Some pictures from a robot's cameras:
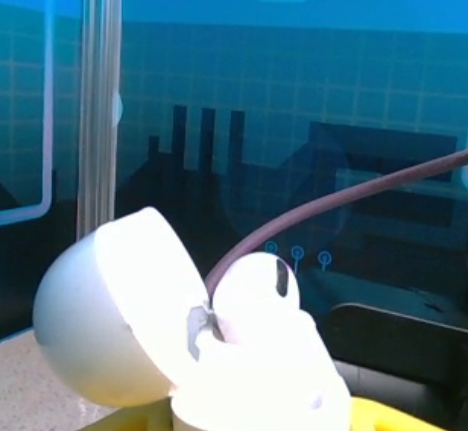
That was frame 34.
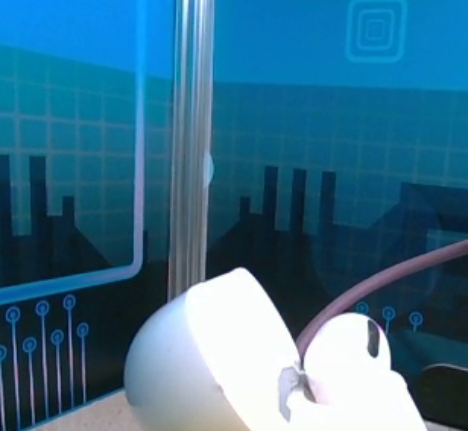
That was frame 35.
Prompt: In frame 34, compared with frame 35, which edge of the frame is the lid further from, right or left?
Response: right

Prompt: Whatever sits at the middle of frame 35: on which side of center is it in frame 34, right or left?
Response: left

